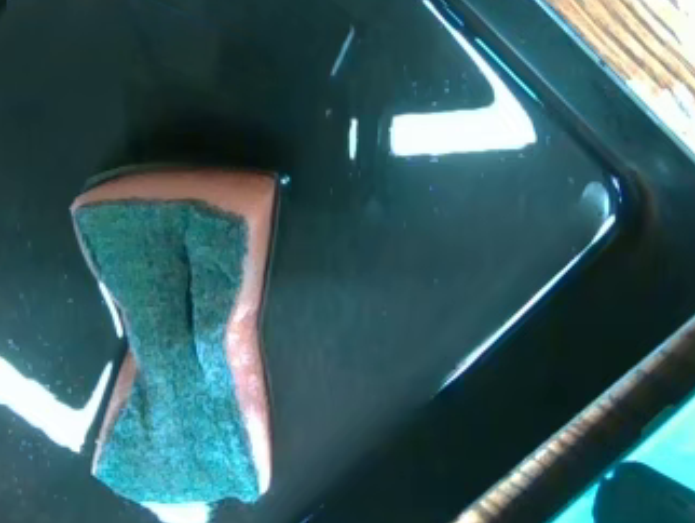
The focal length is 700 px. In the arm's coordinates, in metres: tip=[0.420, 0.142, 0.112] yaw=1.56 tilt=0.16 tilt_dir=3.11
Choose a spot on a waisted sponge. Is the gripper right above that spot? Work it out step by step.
Waisted sponge: at (182, 364)
Spot straight below the gripper: (255, 281)
Error right in the image ~ -0.019 m
Error up in the image ~ -0.022 m
Image right, in the arm's axes = (cos(yaw), sin(yaw)) = (cos(1.56), sin(1.56)) = (0.011, 1.000)
Image up, in the arm's axes = (-sin(yaw), cos(yaw)) = (-1.000, 0.011)
Move = error right * image right + error up * image up = -0.019 * (0.011, 1.000) + (-0.022) * (-1.000, 0.011) = (0.022, -0.019) m
Goal = tip + move = (0.420, 0.142) + (0.022, -0.019) = (0.442, 0.123) m
Length of the move = sqrt(0.022**2 + (-0.019)**2) = 0.029 m
Lined up (within 0.02 m)? 0.029 >= 0.02, so no
